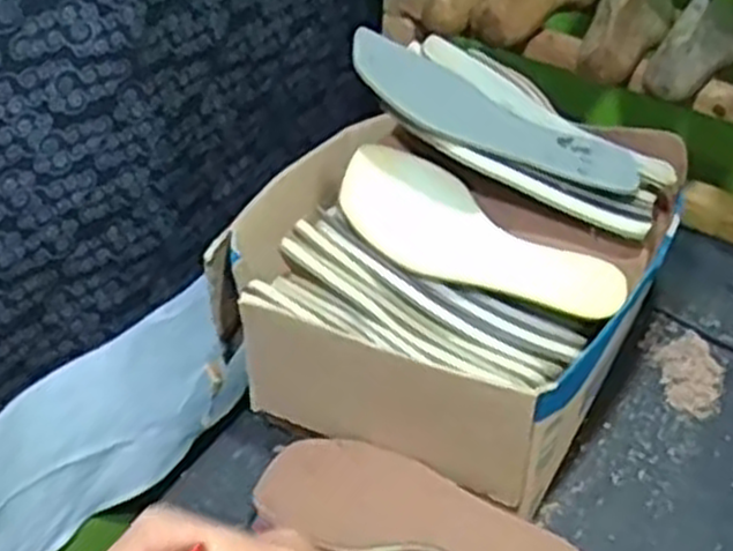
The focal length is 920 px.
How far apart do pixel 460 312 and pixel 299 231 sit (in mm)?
148

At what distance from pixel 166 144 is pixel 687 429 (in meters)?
0.55

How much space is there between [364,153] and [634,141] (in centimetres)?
23.8

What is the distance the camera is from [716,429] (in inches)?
32.07

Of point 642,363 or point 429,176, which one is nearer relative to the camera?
point 429,176

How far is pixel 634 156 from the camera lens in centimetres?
76.0

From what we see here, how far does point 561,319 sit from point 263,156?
1.420 feet

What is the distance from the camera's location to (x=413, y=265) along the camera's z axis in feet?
2.41

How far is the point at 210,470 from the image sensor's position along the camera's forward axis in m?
0.78

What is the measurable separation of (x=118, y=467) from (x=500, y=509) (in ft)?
1.62

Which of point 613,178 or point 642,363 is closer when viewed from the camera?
point 613,178

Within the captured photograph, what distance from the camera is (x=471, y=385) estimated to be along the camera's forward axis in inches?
24.94

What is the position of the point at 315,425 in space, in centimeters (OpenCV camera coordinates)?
(-3.9, 11.7, 73.1)

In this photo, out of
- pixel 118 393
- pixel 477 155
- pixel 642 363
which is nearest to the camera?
pixel 477 155

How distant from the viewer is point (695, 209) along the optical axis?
1.06 meters

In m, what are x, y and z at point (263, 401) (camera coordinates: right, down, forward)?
(-0.080, 0.099, 0.742)

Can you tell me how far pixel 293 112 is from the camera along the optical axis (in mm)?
1063

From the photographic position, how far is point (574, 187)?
715 millimetres

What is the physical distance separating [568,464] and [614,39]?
38.8 centimetres

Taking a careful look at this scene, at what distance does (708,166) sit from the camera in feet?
4.04

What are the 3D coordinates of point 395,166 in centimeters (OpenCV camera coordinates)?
(2.4, -8.7, 73.3)

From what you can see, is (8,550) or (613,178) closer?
(613,178)

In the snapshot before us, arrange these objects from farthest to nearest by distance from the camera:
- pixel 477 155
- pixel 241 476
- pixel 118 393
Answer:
1. pixel 118 393
2. pixel 241 476
3. pixel 477 155
